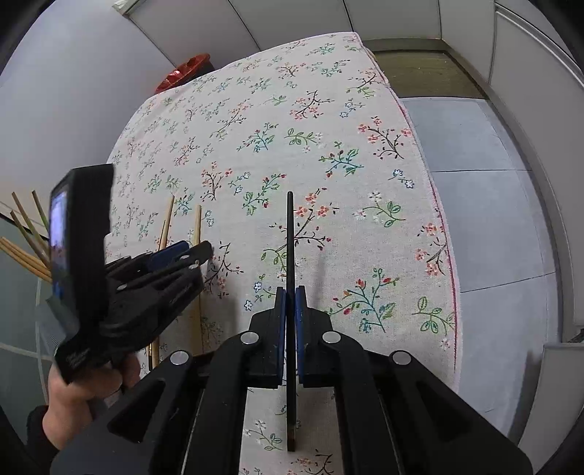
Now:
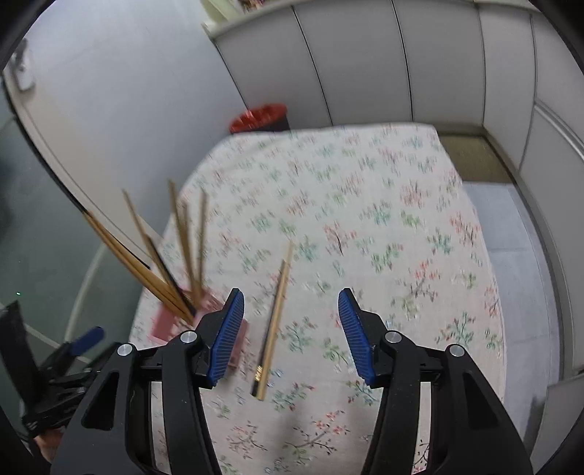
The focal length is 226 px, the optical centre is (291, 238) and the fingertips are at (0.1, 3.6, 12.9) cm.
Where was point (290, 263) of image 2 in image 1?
[170, 221]
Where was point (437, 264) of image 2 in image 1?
[332, 192]
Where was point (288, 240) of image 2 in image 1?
[171, 195]
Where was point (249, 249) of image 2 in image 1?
[144, 214]
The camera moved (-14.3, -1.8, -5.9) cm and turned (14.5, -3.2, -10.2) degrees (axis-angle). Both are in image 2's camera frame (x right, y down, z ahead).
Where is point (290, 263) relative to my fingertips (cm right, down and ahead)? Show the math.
Same point in image 1: (170, 221)
Lens distortion: too large to triangulate
Estimated depth: about 33.5 cm
Right of the camera = (x - centre x) * depth / focal length = (290 - 291) * 33.5 / 226 = -0.1 cm
Down from the camera = (y - centre y) * depth / focal length = (263 - 238) * 33.5 / 226 = 3.7 cm
From the fingertips = (right, down, depth) - fingertips = (-0.1, 3.7, 33.5) - (0.1, 3.6, 12.9) = (-0.2, 0.1, 20.6) cm
Between the fingers? no
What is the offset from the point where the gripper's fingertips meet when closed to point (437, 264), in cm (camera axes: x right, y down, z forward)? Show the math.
Same point in image 1: (332, 192)
Lens distortion: too large to triangulate
Estimated depth: about 25.2 cm
Right of the camera: about 19.2 cm
Down from the camera: about 3.4 cm
From the fingertips = (right, down, depth) - fingertips = (19.2, 3.4, 25.2) - (0.1, 3.6, 12.9) = (19.1, -0.2, 12.3) cm
Between the fingers? no
